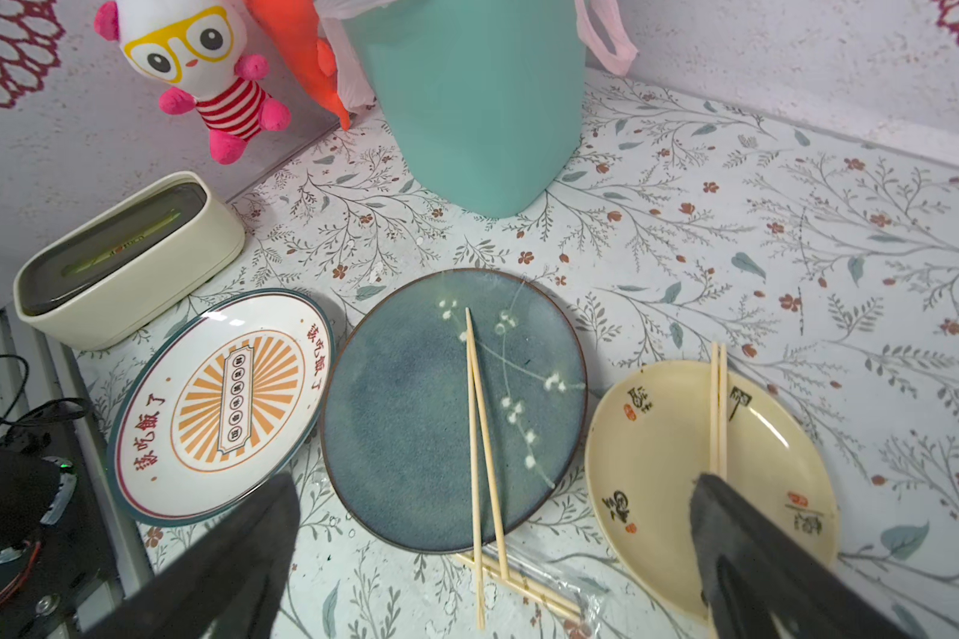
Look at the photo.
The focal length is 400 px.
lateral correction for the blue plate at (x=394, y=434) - left: 84 millimeters
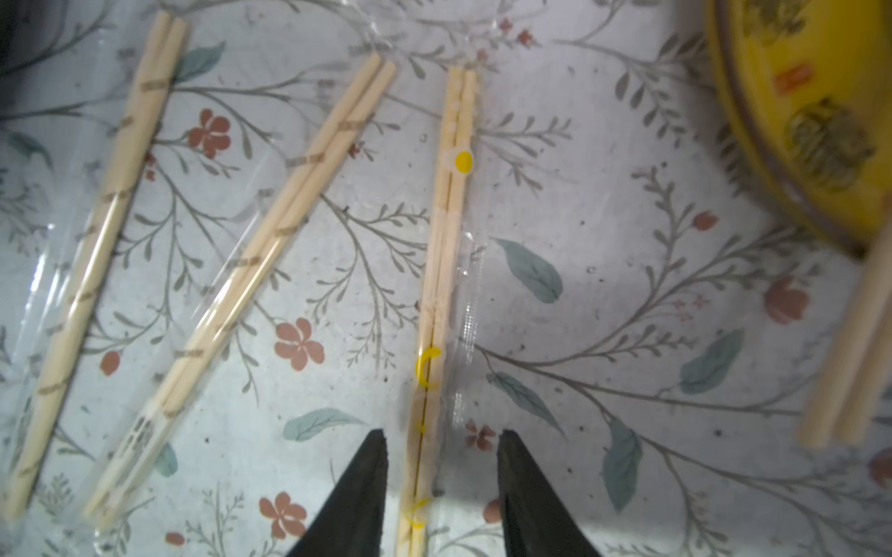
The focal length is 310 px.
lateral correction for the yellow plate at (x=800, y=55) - right: 94 millimeters
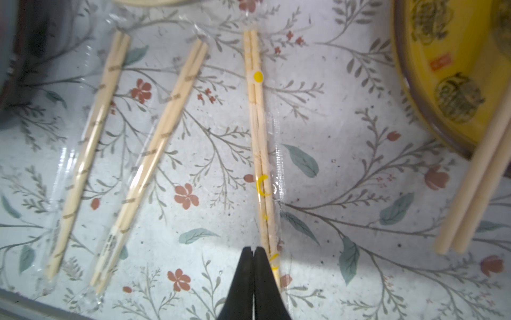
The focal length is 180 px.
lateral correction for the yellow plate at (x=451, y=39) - right: 98 millimeters
